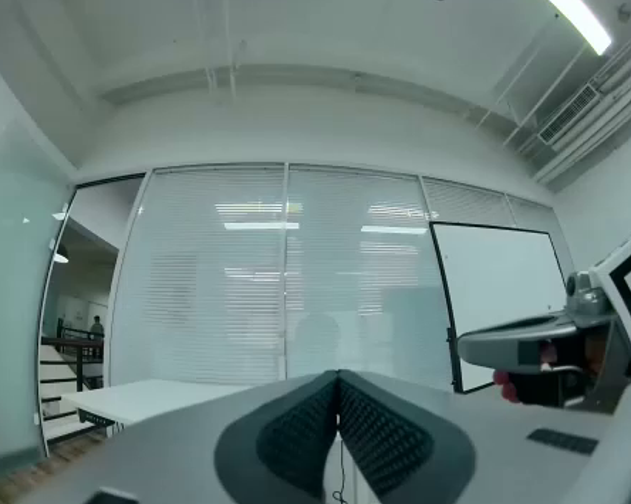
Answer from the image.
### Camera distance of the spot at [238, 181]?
Estimated at 1.41 m.

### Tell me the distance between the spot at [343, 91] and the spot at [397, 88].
They're about 0.57 m apart.

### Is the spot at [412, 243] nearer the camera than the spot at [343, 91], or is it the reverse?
Looks like the spot at [412, 243].

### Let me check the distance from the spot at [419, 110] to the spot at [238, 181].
Approximately 2.02 m.

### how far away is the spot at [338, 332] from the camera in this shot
Somewhere near 1.08 m.

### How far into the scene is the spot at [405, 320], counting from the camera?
I'd estimate 1.12 m.

